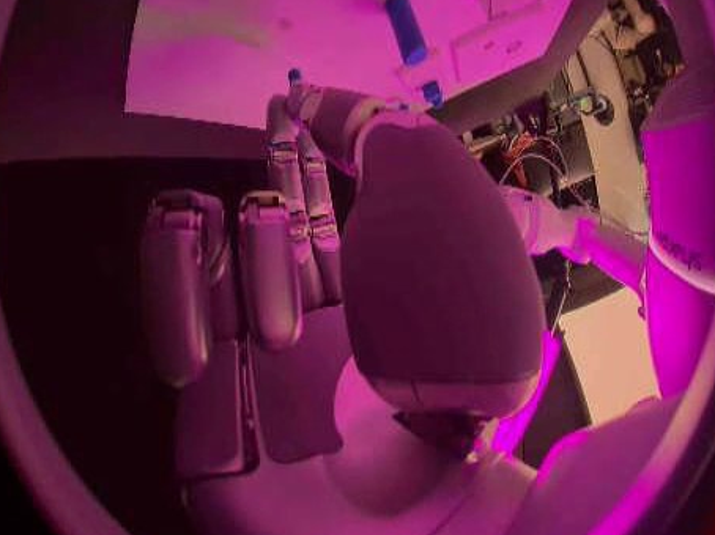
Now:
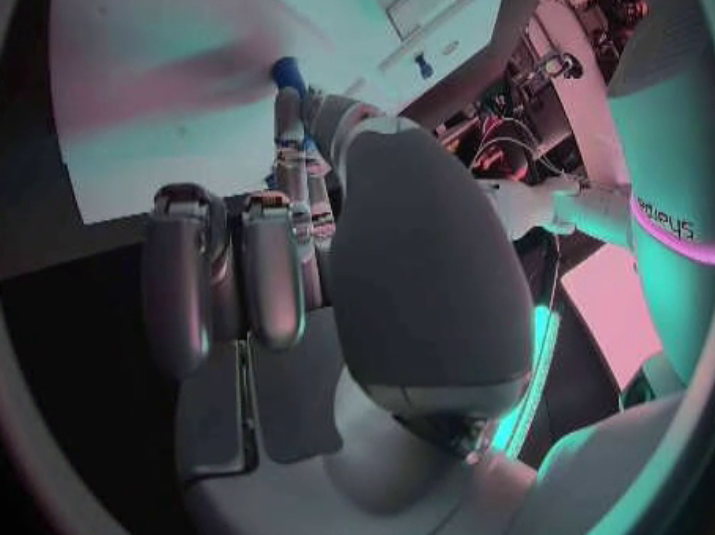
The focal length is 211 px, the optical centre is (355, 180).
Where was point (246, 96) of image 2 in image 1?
[346, 18]
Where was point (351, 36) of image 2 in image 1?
[448, 1]
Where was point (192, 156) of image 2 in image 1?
[268, 65]
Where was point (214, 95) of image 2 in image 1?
[322, 2]
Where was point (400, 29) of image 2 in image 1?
[493, 8]
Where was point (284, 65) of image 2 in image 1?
out of view
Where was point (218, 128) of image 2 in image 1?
[306, 41]
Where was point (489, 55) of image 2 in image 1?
[537, 69]
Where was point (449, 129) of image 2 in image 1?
[475, 139]
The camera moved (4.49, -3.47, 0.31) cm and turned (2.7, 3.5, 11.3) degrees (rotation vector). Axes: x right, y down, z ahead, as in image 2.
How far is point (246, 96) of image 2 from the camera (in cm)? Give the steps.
Same point in image 1: (346, 18)
Lens distortion: too large to triangulate
Estimated depth ≈ 13.3 cm
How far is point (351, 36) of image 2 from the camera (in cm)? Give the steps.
Same point in image 1: (448, 1)
Lens distortion: too large to triangulate
Estimated depth ≈ 14.2 cm
